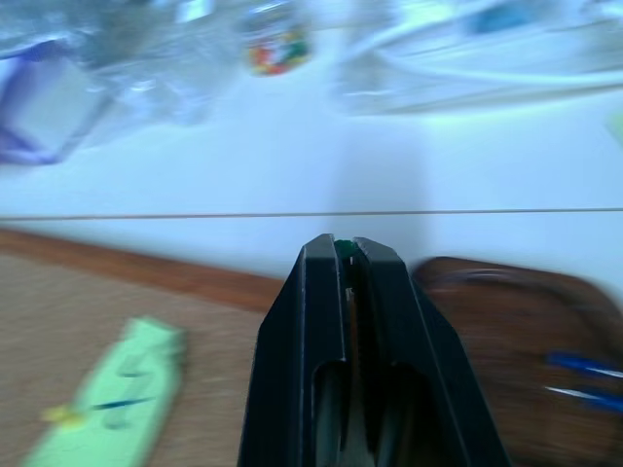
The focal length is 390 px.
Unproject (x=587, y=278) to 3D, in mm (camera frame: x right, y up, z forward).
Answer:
(110, -17, 147)

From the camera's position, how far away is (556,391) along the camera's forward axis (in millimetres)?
123

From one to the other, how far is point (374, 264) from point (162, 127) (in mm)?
304

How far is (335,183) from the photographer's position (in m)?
0.23

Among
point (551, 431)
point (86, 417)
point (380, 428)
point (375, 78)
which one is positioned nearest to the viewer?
point (380, 428)

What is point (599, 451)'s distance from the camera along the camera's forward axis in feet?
0.37

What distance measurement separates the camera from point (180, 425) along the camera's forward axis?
0.513 feet

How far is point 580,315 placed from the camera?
13.4 centimetres

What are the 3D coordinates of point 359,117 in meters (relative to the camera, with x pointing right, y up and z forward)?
(0.037, 0.080, 0.261)

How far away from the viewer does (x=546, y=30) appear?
21.2 centimetres

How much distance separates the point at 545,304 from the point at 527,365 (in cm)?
2.5

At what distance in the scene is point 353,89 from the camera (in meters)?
0.26

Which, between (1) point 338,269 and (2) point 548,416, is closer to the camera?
(1) point 338,269

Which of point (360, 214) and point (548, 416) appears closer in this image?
point (548, 416)

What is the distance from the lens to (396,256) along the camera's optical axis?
0.08 m

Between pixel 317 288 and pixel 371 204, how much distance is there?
14.4cm

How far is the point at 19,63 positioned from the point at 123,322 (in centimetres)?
26.8

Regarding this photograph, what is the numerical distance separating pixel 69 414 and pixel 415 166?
0.21 m

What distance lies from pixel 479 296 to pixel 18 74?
384 millimetres

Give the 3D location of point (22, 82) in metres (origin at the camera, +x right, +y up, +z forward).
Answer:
(-0.237, 0.127, 0.317)

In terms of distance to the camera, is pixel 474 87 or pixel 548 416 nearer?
pixel 548 416

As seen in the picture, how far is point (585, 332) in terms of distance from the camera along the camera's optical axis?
5.16 inches

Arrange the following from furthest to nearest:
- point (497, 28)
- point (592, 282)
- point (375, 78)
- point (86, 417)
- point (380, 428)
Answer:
point (375, 78) > point (497, 28) > point (86, 417) > point (592, 282) > point (380, 428)
